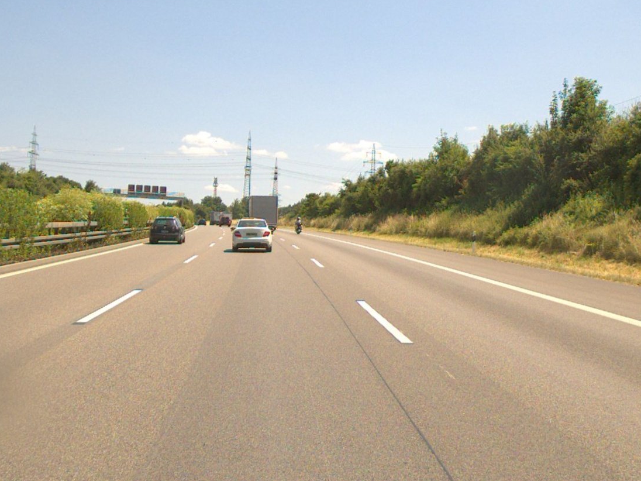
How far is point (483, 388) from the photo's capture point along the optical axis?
342 inches

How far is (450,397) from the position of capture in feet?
26.9

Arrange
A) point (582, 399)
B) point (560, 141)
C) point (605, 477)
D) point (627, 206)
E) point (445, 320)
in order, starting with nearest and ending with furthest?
1. point (605, 477)
2. point (582, 399)
3. point (445, 320)
4. point (627, 206)
5. point (560, 141)

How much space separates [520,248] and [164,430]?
124ft

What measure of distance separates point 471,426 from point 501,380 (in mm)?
2104

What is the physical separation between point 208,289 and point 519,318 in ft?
24.2

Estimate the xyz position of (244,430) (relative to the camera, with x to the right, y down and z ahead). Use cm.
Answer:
(-55, 130, 684)

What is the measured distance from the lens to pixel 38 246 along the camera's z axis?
3050 centimetres

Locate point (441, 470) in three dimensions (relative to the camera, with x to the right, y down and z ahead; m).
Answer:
(0.76, 1.38, 6.01)

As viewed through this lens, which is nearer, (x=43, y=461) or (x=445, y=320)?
(x=43, y=461)

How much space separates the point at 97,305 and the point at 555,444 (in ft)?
36.6

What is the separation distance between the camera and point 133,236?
54727 millimetres

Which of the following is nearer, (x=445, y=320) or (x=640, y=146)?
(x=445, y=320)

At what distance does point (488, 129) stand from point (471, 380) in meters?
59.8

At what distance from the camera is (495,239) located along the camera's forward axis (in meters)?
51.6

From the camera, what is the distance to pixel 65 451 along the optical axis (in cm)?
619

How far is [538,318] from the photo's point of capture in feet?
49.3

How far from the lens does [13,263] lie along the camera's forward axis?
26.5 metres

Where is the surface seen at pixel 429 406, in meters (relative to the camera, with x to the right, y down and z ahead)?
(0.90, 1.30, 7.82)

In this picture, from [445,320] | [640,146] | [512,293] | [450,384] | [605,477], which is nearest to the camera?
[605,477]

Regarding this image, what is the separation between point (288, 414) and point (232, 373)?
210 centimetres

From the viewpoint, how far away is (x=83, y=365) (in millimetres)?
9727
